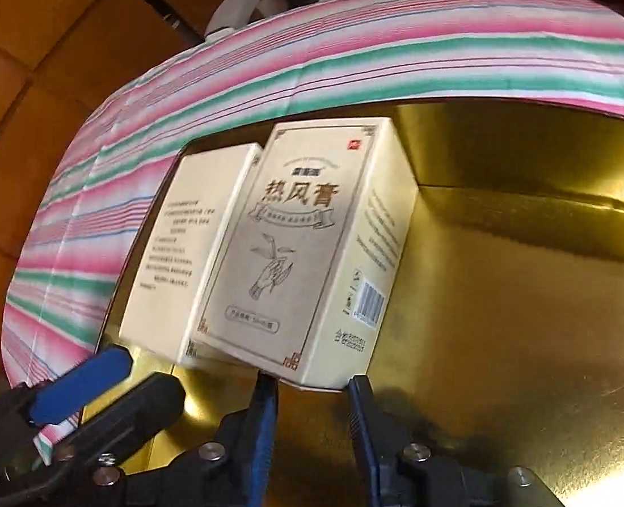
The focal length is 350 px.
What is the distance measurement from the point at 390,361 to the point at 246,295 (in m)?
0.060

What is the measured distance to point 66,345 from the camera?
0.267 m

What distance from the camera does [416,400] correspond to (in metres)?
0.116

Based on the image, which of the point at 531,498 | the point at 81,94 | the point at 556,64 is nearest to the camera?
the point at 531,498

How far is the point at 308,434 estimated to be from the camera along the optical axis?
0.429ft

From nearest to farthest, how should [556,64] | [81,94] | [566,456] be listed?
[566,456], [556,64], [81,94]

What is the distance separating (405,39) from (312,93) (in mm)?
79

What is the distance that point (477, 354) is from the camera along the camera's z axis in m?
0.113

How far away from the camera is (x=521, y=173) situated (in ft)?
0.389

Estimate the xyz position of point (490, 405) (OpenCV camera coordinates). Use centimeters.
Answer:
(6.3, 5.2, 10.3)

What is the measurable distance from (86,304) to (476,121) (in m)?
0.322

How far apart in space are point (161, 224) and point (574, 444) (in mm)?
190

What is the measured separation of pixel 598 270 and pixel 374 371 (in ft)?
0.324

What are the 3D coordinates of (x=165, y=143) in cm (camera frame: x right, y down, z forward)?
(-13.6, -10.7, 29.9)

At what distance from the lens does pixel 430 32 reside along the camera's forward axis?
198 mm

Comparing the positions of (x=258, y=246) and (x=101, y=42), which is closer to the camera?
(x=258, y=246)

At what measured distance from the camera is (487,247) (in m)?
0.126

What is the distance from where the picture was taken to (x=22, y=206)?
0.557 metres

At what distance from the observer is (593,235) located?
106 millimetres

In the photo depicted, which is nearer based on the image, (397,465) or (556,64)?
(397,465)

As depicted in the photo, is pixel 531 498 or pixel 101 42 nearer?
pixel 531 498

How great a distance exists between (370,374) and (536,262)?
0.079 m

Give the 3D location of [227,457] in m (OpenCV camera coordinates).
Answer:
(-0.020, 0.047, 0.070)
